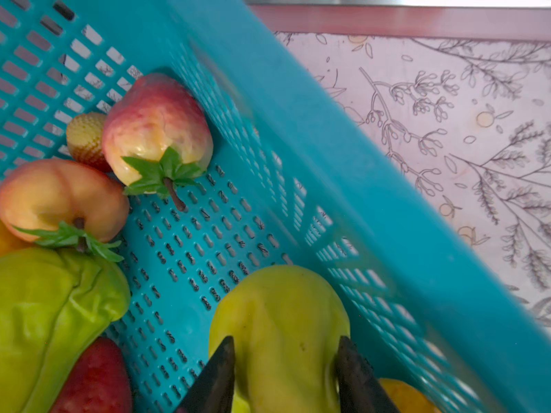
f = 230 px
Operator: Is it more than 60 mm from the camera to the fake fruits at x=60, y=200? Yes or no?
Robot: Yes.
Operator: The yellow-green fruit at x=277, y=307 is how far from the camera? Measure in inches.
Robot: 3.5 in.
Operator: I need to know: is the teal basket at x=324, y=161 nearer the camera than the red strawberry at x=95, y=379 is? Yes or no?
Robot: Yes.
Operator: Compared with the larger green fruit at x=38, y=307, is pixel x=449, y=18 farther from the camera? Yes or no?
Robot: Yes.
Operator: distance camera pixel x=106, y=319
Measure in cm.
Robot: 14.7 cm.
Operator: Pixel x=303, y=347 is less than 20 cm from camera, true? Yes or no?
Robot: Yes.
